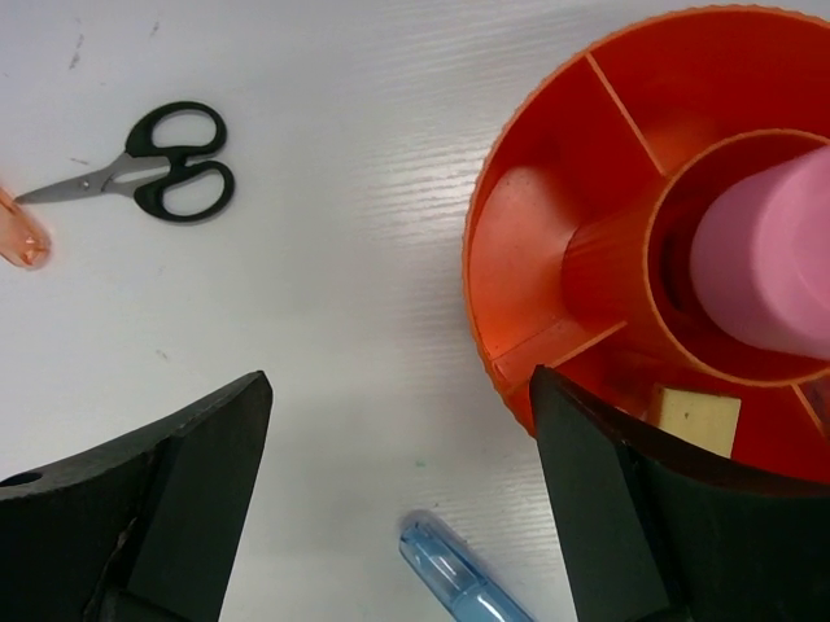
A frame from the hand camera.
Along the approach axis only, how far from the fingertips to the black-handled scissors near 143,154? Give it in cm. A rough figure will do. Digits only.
14

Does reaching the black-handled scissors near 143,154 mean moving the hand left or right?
left

